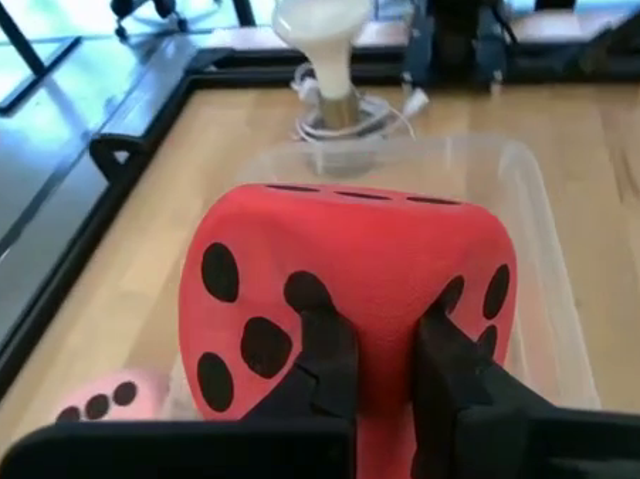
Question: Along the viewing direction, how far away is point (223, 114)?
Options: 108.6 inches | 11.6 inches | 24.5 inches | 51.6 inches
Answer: 24.5 inches

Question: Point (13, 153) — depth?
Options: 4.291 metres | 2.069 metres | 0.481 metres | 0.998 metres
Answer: 2.069 metres

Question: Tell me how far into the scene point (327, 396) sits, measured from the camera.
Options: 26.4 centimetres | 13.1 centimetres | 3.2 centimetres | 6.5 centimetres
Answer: 6.5 centimetres

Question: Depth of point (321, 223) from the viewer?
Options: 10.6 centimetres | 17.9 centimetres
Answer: 10.6 centimetres

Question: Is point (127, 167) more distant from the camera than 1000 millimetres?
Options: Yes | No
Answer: No

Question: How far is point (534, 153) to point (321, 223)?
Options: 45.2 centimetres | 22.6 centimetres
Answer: 45.2 centimetres

